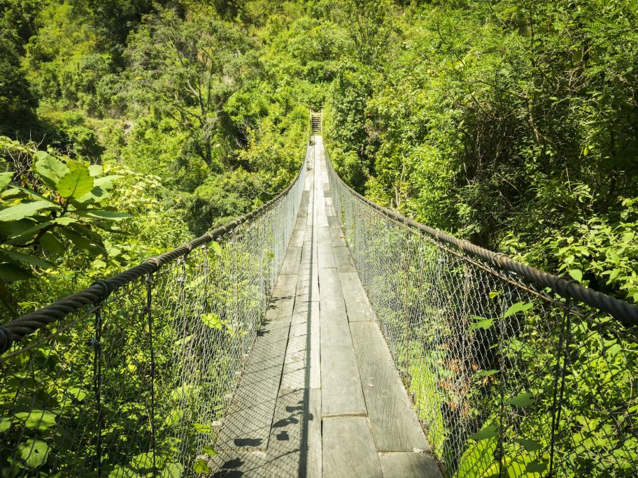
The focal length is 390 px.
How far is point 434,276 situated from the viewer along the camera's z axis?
228 centimetres

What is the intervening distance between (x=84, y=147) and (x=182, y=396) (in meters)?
31.9

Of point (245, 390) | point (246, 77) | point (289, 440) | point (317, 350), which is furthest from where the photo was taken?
point (246, 77)

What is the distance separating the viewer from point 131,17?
42.1 meters

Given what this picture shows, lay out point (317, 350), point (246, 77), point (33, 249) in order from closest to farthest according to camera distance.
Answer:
point (33, 249), point (317, 350), point (246, 77)

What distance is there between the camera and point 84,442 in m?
1.53

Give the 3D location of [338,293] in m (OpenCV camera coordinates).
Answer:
(0.20, 0.56, 3.96)

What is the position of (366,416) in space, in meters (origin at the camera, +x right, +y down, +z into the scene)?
(0.26, 0.97, 2.12)

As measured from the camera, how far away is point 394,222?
2.83 meters

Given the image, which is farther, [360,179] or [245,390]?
[360,179]

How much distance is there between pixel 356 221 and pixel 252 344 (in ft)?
8.56

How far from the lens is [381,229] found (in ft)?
11.3

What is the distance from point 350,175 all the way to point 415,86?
28.0ft

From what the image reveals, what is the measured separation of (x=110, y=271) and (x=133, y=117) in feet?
114

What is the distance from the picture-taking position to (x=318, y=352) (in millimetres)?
2773

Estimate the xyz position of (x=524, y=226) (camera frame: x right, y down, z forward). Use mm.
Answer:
(2749, -163, 5207)

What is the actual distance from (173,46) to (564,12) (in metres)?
23.1

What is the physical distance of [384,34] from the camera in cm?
2674

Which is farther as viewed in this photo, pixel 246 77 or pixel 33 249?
pixel 246 77

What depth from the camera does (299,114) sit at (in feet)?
91.6

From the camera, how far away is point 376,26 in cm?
2860

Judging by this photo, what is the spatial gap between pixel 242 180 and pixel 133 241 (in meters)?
17.1

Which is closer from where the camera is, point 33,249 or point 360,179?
point 33,249
